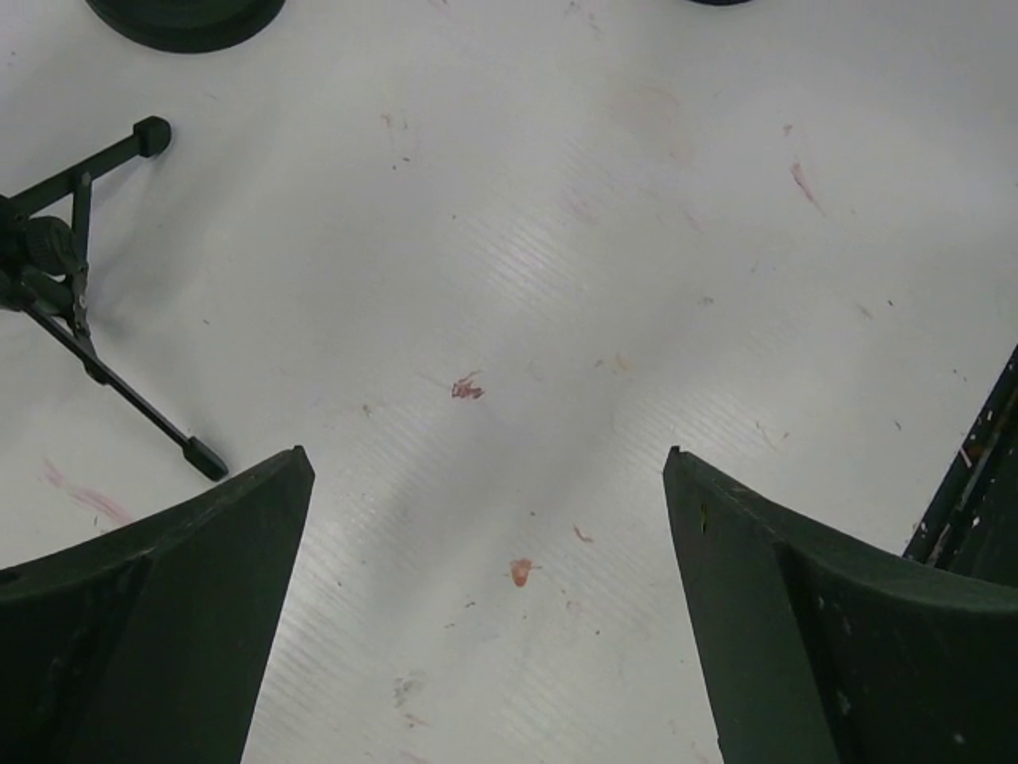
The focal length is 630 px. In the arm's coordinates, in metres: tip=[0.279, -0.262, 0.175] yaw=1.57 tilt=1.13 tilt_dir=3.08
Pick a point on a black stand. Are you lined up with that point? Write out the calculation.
Black stand: at (40, 247)
Spot straight below the gripper: (459, 508)
Gap right in the picture ≈ -0.158 m
Gap up in the picture ≈ 0.088 m
Picture right, in the arm's axes = (cos(yaw), sin(yaw)) = (cos(1.57), sin(1.57)) = (0.001, 1.000)
Picture up, in the arm's axes = (-sin(yaw), cos(yaw)) = (-1.000, 0.001)
Move = gap right · picture right + gap up · picture up = -0.158 · (0.001, 1.000) + 0.088 · (-1.000, 0.001) = (-0.088, -0.158) m
New position = tip + move = (0.279, -0.262) + (-0.088, -0.158) = (0.191, -0.420) m
Distance to move = √((-0.088)² + (-0.158)²) = 0.181 m
Lined up (within 0.02 m)? 0.181 ≥ 0.02, so no
